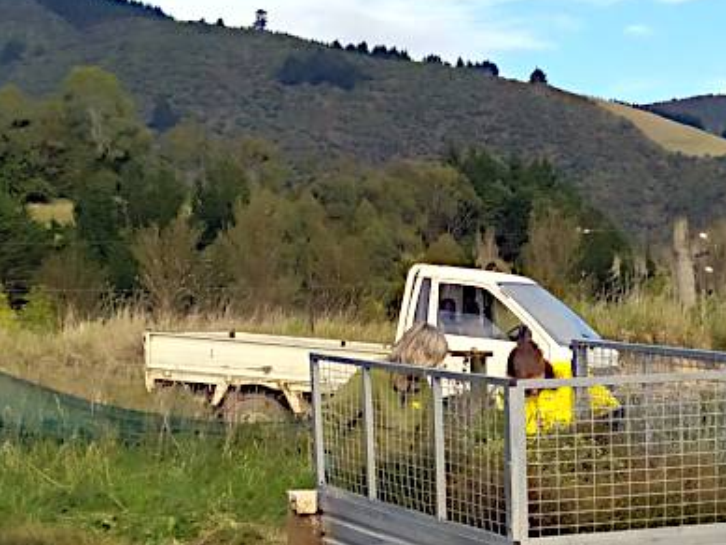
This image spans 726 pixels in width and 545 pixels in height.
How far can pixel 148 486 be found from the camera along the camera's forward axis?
13.1 m

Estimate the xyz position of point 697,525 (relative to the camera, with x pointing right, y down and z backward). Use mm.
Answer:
(1406, 1065, -6936)

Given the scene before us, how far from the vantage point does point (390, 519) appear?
25.1 ft

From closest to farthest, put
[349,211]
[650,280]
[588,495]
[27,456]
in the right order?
[588,495]
[27,456]
[650,280]
[349,211]

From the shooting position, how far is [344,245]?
57959 mm

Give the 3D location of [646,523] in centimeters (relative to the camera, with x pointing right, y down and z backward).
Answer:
(120, 106, -698)

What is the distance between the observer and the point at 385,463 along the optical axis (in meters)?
7.84

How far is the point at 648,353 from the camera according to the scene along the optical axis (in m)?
9.07

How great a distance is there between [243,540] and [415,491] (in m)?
4.37

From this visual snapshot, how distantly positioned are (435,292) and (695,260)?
9918 millimetres

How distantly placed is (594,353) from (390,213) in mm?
59241

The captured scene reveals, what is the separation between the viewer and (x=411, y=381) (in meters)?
7.77

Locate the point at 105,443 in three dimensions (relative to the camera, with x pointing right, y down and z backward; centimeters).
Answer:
(-224, 148, -1424)

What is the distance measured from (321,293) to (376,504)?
24.2 meters

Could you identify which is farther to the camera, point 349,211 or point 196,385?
point 349,211

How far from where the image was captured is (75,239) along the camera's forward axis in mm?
66729

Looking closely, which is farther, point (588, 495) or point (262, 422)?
point (262, 422)

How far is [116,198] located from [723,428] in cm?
6959

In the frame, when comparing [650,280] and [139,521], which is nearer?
[139,521]

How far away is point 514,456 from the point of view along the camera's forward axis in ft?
21.4

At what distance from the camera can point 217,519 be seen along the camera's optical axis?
12178mm

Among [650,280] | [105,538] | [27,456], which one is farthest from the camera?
[650,280]

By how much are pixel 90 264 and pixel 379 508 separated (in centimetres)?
5144
